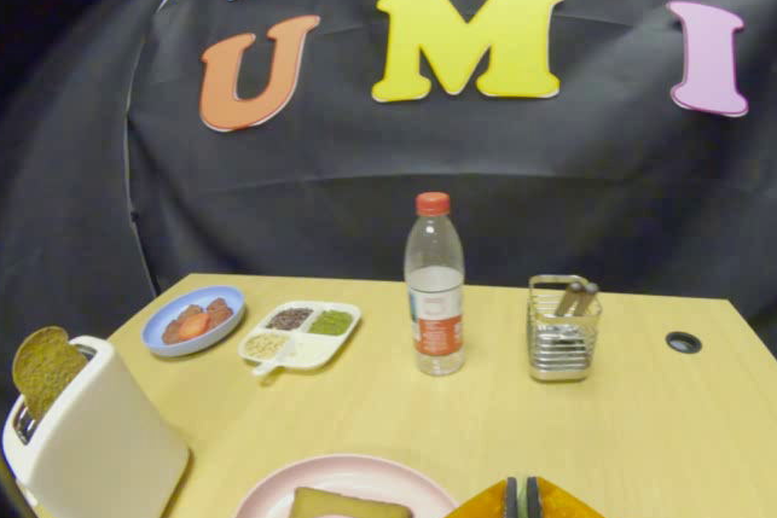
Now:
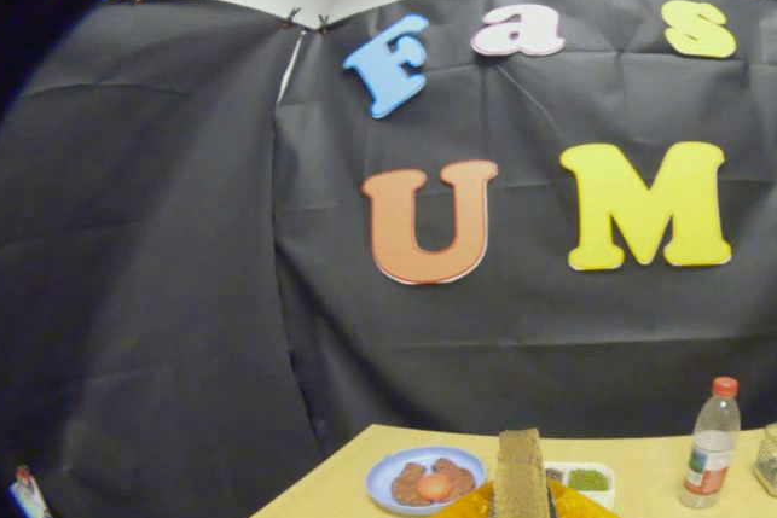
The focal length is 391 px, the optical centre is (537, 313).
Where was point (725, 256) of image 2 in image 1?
[551, 90]
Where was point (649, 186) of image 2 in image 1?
[468, 20]
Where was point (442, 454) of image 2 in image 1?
[219, 294]
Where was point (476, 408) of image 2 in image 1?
[276, 248]
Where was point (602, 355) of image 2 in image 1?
[394, 193]
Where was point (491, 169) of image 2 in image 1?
[313, 21]
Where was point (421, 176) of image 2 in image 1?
[251, 38]
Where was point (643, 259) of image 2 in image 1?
[452, 88]
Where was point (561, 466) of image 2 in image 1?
[315, 306]
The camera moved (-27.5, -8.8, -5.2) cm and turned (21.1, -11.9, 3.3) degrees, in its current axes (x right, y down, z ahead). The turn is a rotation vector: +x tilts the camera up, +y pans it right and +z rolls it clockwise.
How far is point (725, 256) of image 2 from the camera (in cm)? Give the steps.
In image 1: (551, 90)
Lens distortion: too large to triangulate
Depth by eye ≈ 78.5 cm
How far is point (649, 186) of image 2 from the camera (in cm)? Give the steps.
In image 1: (468, 20)
Lens distortion: too large to triangulate
Depth by eye ≈ 78.8 cm
